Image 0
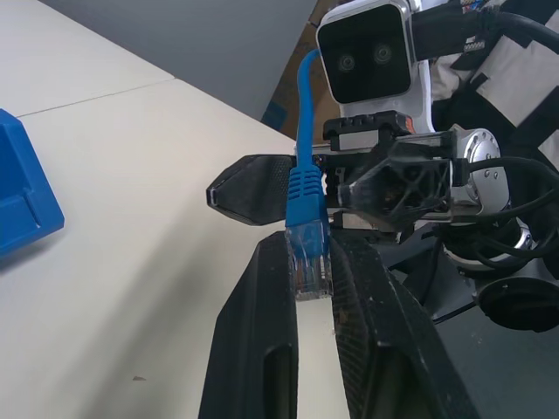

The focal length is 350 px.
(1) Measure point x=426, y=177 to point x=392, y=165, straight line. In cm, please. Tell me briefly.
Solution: roughly 1.8 cm
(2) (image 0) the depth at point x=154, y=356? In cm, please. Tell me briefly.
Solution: Roughly 20.2 cm.
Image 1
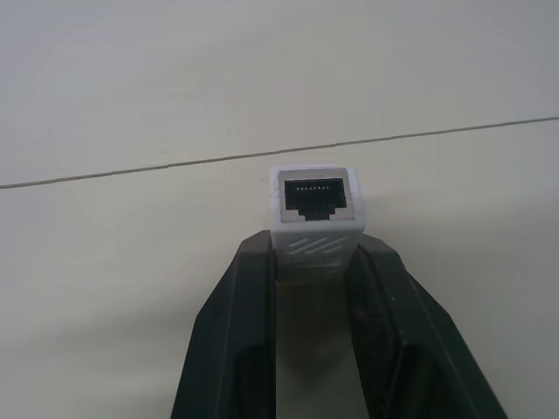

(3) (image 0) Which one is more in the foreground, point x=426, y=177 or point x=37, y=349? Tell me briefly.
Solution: Point x=426, y=177, it seems.
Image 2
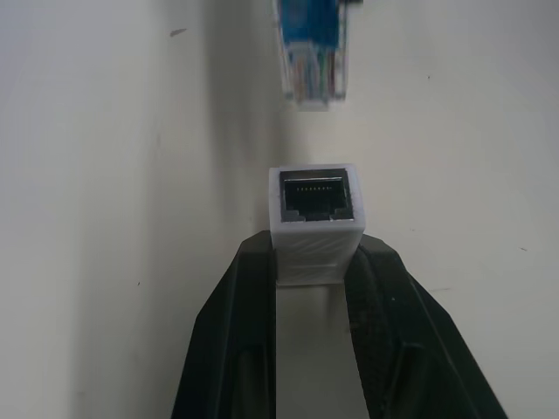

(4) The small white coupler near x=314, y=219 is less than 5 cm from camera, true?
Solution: no
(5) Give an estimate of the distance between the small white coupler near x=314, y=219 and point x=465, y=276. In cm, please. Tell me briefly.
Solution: 5.7 cm or so.
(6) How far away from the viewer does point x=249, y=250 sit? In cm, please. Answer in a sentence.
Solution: It's 8.3 cm away.
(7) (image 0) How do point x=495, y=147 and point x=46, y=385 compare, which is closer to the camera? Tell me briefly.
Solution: Looks like point x=46, y=385.
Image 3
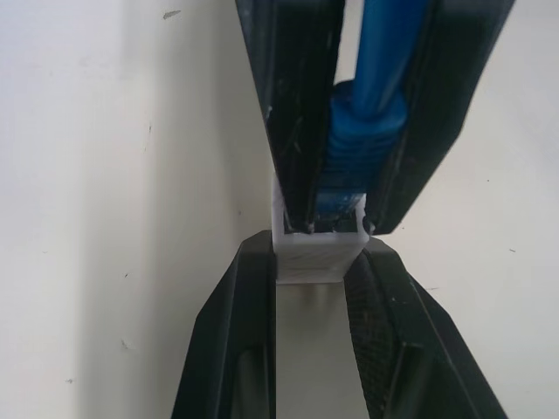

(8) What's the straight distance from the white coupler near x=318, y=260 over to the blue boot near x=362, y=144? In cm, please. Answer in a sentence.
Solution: The distance is about 3.7 cm.
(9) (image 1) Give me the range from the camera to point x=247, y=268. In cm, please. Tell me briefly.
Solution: Somewhere near 7.3 cm.
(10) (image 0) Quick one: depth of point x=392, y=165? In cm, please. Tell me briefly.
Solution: Maybe 10.8 cm.
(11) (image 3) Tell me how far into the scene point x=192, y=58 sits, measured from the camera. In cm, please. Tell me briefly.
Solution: Roughly 12.9 cm.
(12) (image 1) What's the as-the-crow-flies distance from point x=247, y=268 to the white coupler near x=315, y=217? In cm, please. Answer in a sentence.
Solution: It comes to 1.9 cm.
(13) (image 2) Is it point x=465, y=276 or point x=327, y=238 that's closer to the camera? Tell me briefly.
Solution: Point x=327, y=238.
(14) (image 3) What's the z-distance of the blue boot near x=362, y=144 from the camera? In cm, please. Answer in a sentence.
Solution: It's about 5.4 cm away.
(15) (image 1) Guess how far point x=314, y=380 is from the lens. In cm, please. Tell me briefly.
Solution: 8.1 cm or so.
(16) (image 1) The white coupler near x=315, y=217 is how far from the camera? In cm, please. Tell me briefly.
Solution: 7.6 cm, roughly.
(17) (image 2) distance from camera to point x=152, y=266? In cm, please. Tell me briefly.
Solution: 10.5 cm, roughly.
